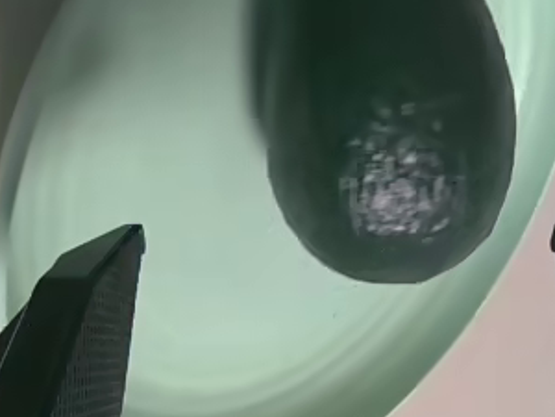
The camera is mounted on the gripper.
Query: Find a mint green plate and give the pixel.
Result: (187,321)
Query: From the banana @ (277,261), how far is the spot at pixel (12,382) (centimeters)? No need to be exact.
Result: I don't see a banana.
